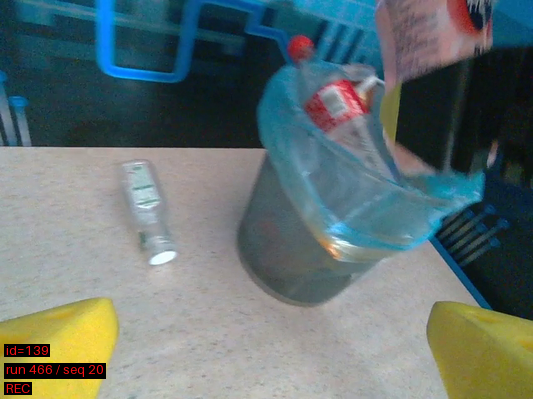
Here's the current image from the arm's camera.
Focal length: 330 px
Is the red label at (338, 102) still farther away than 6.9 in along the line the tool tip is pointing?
yes
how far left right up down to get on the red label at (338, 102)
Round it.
right: 3 in and up: 0 in
